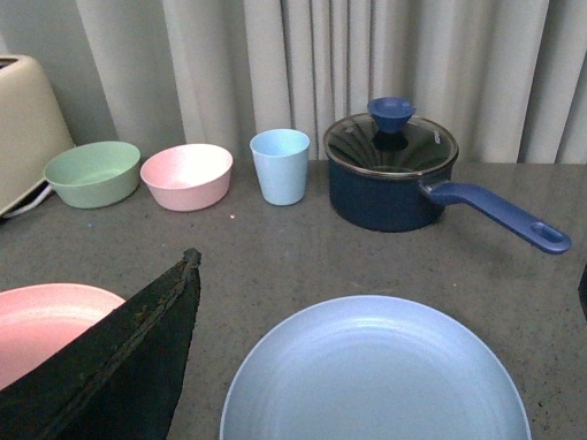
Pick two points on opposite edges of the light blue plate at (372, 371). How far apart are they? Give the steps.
Real size ≈ 20.6 cm
Edges: (239, 367), (503, 367)
Apparent size = 503 − 239 = 264 px
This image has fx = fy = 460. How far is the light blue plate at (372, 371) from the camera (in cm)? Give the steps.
Depth = focal length × real size ÷ apparent size = 460 × 20.6 ÷ 264 = 35.9 cm
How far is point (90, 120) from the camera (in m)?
0.71
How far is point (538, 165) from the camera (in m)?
0.71
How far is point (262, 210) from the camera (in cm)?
60.0
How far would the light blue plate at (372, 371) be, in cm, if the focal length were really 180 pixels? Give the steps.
Depth = focal length × real size ÷ apparent size = 180 × 20.6 ÷ 264 = 14.0 cm
